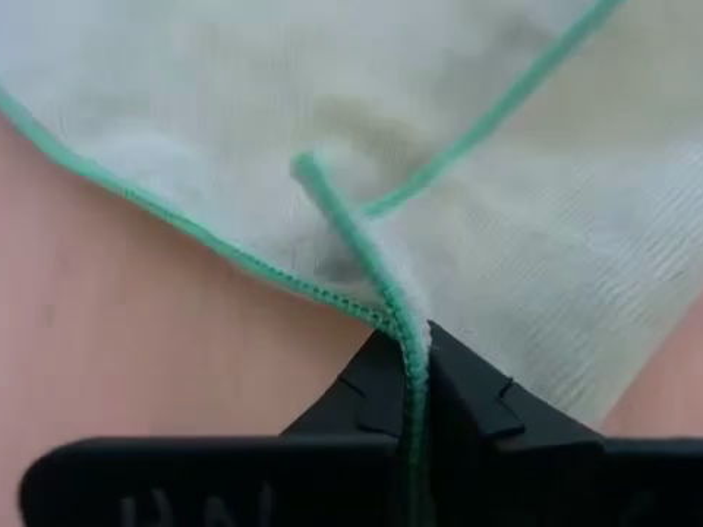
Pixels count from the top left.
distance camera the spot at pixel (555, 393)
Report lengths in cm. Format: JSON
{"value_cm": 13.1}
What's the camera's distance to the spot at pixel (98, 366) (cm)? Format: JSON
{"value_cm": 14.5}
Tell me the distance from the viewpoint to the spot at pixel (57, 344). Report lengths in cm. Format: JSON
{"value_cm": 14.8}
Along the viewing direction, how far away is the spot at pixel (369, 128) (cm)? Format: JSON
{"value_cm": 16.0}
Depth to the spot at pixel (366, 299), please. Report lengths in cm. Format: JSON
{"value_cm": 13.9}
